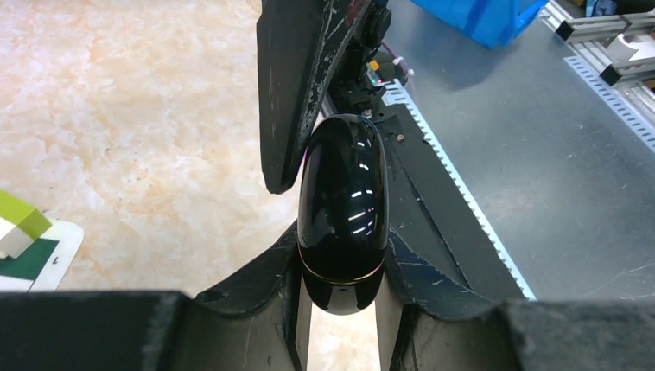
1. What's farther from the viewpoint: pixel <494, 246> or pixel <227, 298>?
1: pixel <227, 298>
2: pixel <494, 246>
2
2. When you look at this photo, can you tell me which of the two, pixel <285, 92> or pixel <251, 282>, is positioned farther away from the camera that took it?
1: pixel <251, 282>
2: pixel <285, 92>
2
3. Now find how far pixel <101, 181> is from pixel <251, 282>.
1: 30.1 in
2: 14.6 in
2
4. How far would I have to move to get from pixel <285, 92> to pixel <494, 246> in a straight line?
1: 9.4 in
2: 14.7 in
2
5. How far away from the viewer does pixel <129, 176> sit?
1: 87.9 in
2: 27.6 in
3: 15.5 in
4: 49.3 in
3
